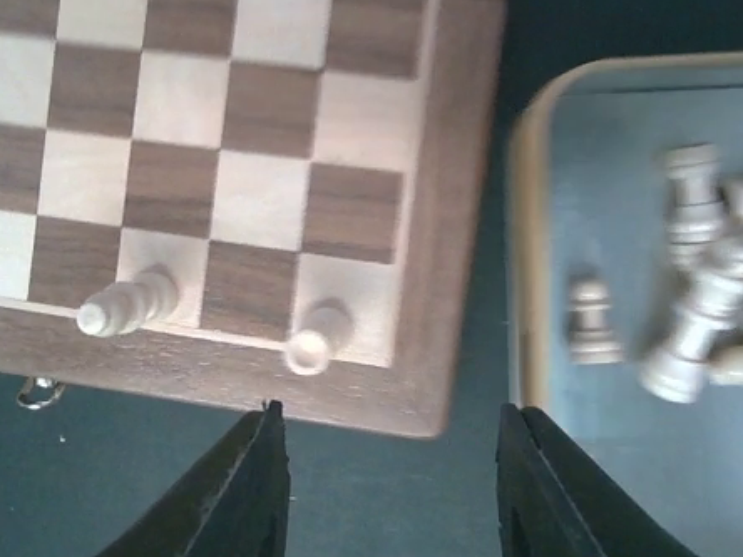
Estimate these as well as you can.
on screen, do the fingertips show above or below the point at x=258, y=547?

above

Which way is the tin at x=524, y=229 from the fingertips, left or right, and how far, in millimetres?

39 right

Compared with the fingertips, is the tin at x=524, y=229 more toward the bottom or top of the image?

top

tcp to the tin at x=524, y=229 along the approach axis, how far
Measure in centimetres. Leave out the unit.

10.0

